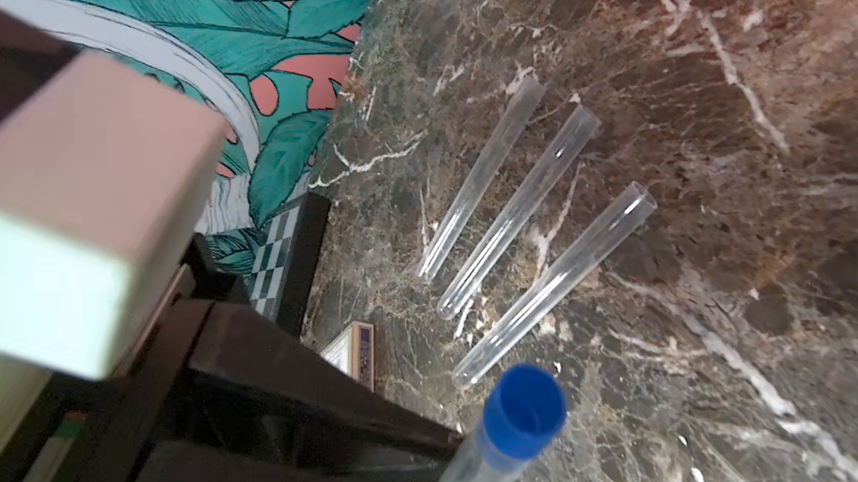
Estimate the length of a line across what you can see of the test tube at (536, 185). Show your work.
Physical span ≈ 14.6 cm
Edge pixels: (440, 314), (591, 112)
Span in the image = √((591 − 440)² + (314 − 112)²) = 252 px
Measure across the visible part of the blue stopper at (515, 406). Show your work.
Physical span ≈ 1.5 cm
Edge pixels: (492, 390), (557, 434)
Span in the image = √((557 − 492)² + (434 − 390)²) = 78 px
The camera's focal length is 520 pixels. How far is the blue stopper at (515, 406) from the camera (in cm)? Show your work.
Depth = focal length × physical span / span in the image = 520 × 1.5 / 78 = 10.0 cm
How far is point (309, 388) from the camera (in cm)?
13.3
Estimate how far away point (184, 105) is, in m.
0.08
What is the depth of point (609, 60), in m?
0.28
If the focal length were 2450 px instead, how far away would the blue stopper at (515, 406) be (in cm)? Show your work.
Depth = focal length × physical span / span in the image = 2450 × 1.5 / 78 = 47.1 cm
